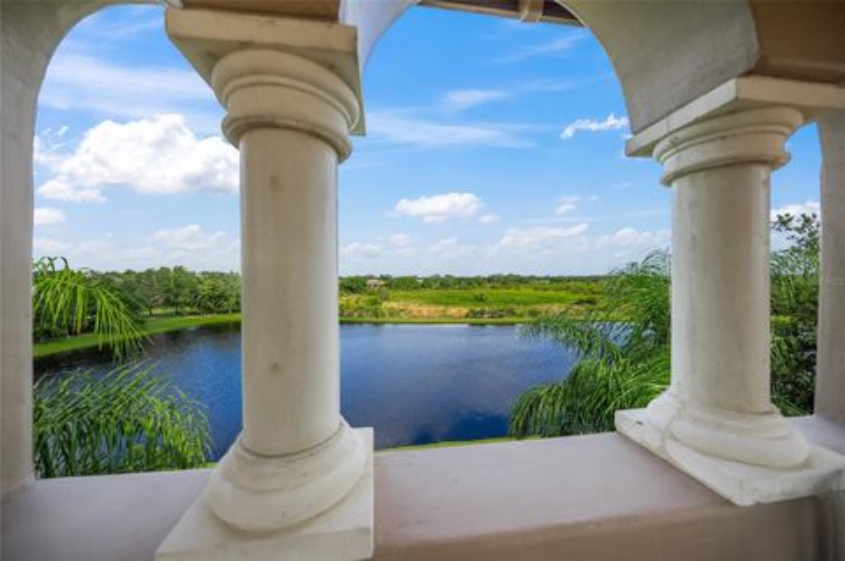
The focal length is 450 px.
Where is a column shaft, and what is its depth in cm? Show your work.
Pixel: (286, 291)
Endpoints: (282, 51), (289, 526)
Size in the image = sqrt((289 - 282)^2 + (526 - 51)^2) = 475 px
Physical size ≈ 140.0 cm
Distance from the camera = focal length * physical size / size in the image = 450 * 140.0 / 475 = 132.6 cm
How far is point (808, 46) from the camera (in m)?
1.483
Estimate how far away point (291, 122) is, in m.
1.298
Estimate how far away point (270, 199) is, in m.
1.304
